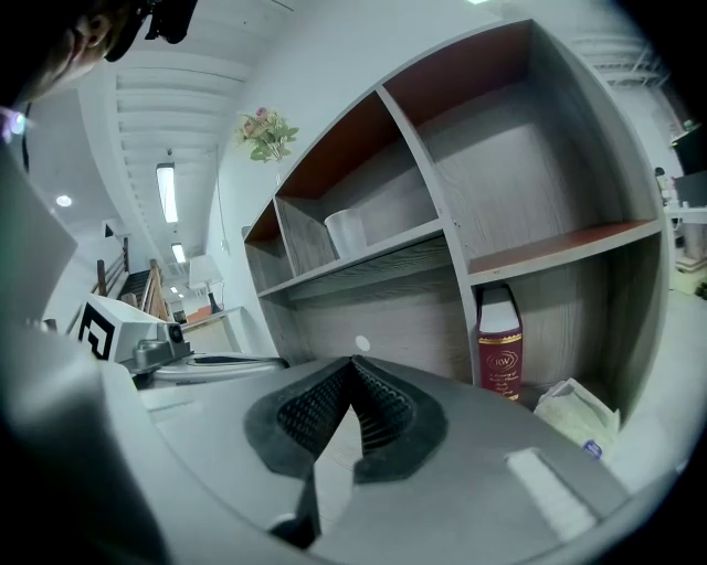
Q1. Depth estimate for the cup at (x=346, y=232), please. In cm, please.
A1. 27.2 cm

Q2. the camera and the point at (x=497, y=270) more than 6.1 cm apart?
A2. Yep

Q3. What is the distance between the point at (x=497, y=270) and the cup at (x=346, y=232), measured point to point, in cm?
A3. 21.8 cm

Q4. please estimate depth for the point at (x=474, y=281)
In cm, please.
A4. 15.1 cm

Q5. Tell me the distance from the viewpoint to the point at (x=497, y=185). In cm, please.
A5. 19.5 cm

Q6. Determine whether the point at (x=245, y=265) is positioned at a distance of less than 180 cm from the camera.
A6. Yep

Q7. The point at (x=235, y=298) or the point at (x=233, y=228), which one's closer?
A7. The point at (x=233, y=228)

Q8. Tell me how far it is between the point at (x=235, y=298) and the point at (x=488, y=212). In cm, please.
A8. 183.9 cm

